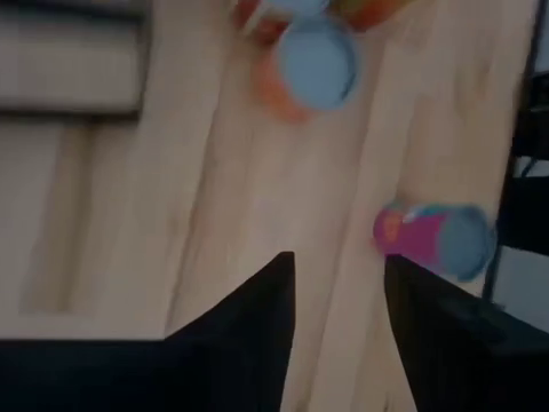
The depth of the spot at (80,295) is 263mm.
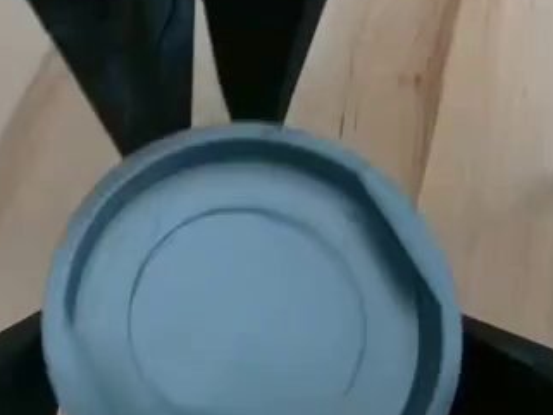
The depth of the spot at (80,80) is 105mm.
